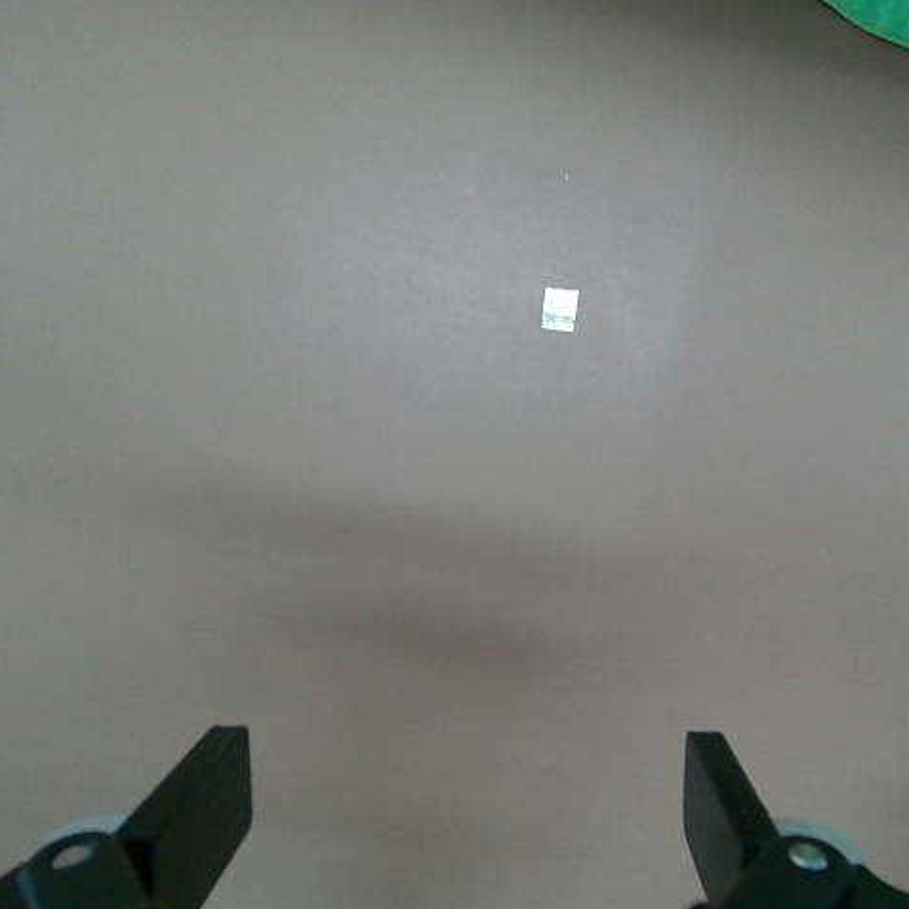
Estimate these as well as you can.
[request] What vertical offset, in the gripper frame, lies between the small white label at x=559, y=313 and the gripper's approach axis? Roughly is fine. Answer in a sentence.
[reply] You need 140 millimetres up.
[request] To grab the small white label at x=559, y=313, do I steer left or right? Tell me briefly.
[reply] The small white label at x=559, y=313? right.
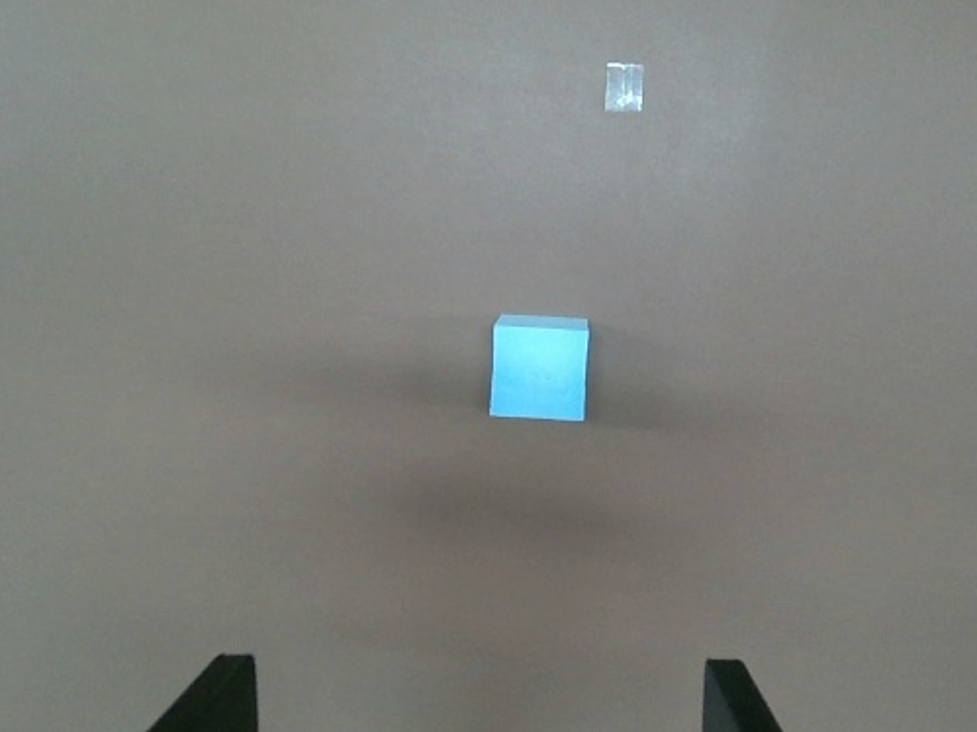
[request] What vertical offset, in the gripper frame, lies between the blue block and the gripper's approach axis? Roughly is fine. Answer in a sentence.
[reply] You need 57 millimetres up.
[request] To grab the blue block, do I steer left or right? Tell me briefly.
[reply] The blue block? right.
